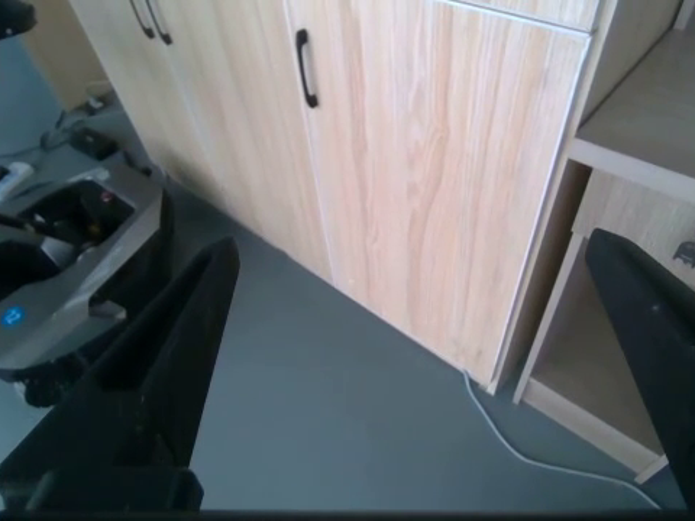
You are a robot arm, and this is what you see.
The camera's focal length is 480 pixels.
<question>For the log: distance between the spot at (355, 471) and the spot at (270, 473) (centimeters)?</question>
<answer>17.0 cm or so.</answer>
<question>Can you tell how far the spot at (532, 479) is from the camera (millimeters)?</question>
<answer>Roughly 880 mm.</answer>
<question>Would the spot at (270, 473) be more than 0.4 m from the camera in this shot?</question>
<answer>yes</answer>
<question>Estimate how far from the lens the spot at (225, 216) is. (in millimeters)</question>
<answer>Looks like 1368 mm.</answer>
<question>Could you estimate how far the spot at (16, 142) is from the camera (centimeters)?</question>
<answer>Depth: 163.3 cm.</answer>
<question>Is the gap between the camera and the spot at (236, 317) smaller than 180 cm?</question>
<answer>yes</answer>
